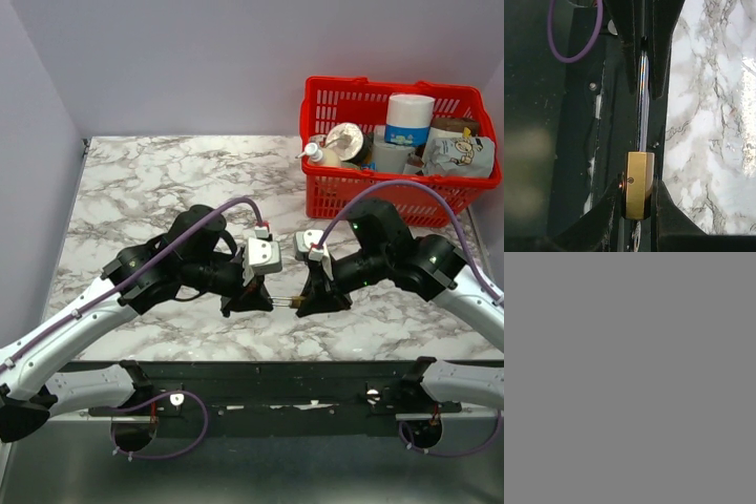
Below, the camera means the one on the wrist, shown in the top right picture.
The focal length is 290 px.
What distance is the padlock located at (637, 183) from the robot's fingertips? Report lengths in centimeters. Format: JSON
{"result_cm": 3.8}
